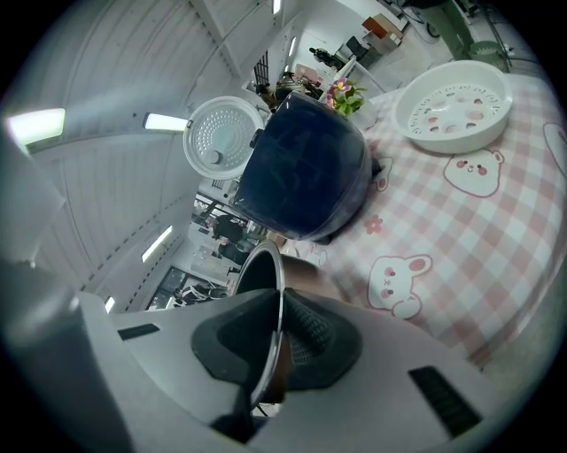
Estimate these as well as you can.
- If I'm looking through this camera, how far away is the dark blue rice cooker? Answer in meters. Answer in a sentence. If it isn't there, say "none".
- Along the camera's viewing axis, the dark blue rice cooker is 0.16 meters out.
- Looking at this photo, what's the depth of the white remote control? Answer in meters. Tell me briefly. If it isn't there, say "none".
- none
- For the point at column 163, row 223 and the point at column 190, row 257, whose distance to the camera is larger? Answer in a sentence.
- Of the point at column 163, row 223 and the point at column 190, row 257, the camera is farther from the point at column 190, row 257.
